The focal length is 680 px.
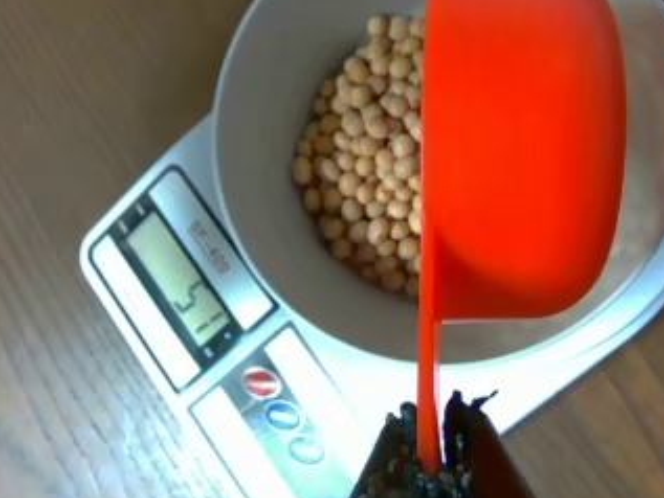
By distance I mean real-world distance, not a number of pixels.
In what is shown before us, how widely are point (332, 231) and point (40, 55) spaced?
0.177 m

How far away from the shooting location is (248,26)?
0.177m

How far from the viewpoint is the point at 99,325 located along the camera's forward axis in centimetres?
29.2

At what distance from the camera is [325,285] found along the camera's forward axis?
189 mm

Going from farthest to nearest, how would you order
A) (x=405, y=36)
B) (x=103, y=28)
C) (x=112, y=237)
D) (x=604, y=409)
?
(x=103, y=28) > (x=112, y=237) > (x=604, y=409) > (x=405, y=36)

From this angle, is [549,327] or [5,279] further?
[5,279]

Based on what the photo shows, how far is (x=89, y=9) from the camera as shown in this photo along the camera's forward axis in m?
0.294

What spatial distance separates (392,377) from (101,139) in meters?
0.158

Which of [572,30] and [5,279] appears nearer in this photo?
[572,30]

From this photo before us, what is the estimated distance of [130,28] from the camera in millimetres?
287

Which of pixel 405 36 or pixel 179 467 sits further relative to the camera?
pixel 179 467

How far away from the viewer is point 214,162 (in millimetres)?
179

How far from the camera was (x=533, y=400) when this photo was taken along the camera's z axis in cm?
21.3

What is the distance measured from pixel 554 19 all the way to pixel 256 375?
0.590ft

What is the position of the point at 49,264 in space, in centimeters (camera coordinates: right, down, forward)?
(-11.6, 0.6, 30.0)

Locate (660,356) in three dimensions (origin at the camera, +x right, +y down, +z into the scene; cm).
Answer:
(11.2, 3.7, 21.9)

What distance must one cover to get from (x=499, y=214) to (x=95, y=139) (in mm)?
234

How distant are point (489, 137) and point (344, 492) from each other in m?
0.174

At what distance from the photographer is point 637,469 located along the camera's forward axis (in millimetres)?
221

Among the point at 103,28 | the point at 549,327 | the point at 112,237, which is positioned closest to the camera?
the point at 549,327

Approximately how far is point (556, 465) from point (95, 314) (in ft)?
0.626

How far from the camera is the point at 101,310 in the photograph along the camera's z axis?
11.48 inches

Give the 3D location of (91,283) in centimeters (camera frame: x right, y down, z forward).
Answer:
(-9.1, 1.3, 27.6)
